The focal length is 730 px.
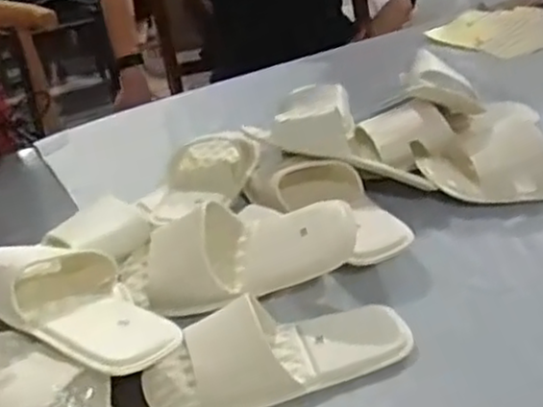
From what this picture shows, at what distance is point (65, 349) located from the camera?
1.935ft

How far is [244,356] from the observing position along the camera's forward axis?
23.38 inches

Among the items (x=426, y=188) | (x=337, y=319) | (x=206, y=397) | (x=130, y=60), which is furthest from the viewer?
(x=130, y=60)

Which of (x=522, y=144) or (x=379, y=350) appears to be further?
(x=522, y=144)

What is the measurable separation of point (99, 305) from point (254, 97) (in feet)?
1.785

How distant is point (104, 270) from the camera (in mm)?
689

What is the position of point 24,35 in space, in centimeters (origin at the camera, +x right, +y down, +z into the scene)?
(-47.6, -32.3, 141.7)

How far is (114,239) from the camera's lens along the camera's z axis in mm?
764

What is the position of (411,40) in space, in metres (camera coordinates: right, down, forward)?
(0.224, -0.259, 1.162)

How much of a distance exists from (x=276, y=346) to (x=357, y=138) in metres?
0.347

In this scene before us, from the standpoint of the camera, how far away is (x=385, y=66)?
1.150 metres

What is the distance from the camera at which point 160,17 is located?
62.89 inches

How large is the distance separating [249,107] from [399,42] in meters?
0.265

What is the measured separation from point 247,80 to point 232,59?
0.358 m

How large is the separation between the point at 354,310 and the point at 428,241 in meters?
0.120

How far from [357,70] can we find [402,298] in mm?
543

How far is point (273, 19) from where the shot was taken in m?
1.388

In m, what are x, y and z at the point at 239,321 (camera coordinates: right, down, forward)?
(-0.026, 0.098, 0.608)

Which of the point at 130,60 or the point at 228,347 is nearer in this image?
the point at 228,347

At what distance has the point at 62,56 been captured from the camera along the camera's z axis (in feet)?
8.533

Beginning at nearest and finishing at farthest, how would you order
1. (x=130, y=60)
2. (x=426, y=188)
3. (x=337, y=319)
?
(x=337, y=319)
(x=426, y=188)
(x=130, y=60)

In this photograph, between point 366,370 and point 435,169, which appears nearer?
point 366,370

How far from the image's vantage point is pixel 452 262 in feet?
2.296
